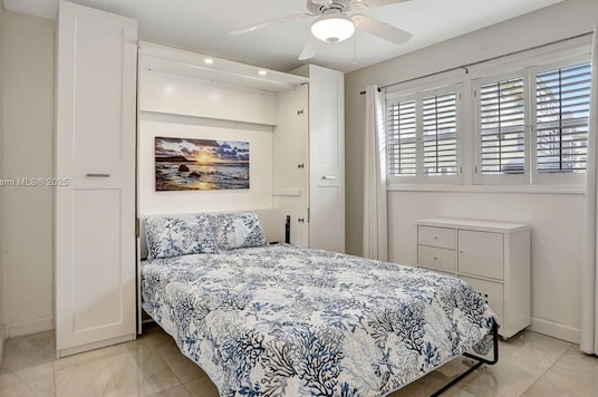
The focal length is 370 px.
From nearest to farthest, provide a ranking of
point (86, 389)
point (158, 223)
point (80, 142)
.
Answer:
point (86, 389), point (80, 142), point (158, 223)

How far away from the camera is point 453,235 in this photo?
10.5 feet

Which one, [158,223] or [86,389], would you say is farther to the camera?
[158,223]

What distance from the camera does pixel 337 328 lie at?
1.69 metres

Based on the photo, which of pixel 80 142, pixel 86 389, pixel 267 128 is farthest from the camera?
pixel 267 128

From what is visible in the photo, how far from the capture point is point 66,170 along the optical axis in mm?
2522

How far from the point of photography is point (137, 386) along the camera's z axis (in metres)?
2.22

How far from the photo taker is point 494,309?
296 cm

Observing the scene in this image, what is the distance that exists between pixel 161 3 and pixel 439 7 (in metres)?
2.10

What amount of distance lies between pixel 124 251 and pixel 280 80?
220 cm

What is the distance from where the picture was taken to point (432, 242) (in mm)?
3340

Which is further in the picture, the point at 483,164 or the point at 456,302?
the point at 483,164

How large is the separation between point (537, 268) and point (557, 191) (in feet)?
2.07

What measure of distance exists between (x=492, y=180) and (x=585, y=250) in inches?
33.6

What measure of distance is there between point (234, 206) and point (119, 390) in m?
2.08

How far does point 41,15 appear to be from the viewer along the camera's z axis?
9.18ft

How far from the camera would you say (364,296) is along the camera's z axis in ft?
6.81

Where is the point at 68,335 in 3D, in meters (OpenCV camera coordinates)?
(-1.60, 0.95, 2.57)

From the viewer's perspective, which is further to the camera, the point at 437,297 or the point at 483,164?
the point at 483,164

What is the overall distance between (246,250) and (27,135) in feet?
6.55

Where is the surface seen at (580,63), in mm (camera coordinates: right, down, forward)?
(2081, -1008, 2828)

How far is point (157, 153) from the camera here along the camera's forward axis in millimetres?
3407

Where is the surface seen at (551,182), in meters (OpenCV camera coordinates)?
(1.95, -0.13, 2.99)
